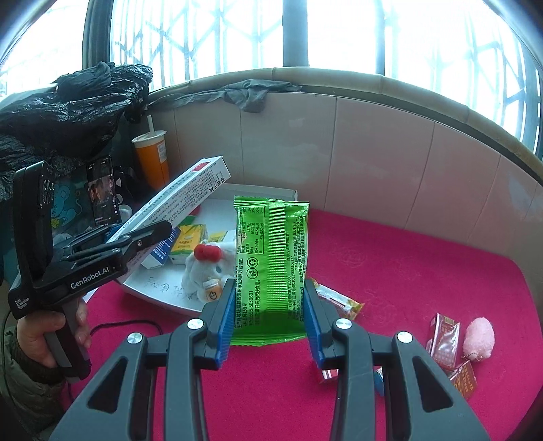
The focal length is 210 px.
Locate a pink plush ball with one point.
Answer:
(479, 338)

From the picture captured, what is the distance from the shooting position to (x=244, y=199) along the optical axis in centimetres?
13.5

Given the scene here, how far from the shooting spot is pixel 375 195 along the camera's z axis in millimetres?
394

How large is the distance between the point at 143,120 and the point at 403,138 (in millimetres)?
636

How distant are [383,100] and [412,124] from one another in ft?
0.245

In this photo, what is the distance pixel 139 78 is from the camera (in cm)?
35.8

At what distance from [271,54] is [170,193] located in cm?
55.8

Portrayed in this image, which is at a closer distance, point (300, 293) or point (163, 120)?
point (300, 293)

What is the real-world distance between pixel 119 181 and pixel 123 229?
278mm

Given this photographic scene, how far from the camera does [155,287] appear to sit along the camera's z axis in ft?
0.950

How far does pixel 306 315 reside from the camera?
9.8 cm

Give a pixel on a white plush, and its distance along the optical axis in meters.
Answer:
[207, 268], 0.239 meters

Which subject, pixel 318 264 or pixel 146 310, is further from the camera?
pixel 318 264

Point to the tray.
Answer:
(268,193)

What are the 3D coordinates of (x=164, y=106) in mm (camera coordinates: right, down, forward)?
(-273, -324, 428)

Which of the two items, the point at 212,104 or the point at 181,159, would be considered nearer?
the point at 212,104

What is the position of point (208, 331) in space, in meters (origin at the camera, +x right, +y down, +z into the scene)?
(-0.024, 0.040, 0.075)

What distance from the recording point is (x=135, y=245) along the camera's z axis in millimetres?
150

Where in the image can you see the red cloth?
(407, 271)

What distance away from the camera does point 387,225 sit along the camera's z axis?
1.366ft

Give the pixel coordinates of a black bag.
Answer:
(68, 105)

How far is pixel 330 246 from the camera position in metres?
0.368

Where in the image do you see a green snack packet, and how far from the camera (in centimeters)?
[272,258], 11.8 centimeters
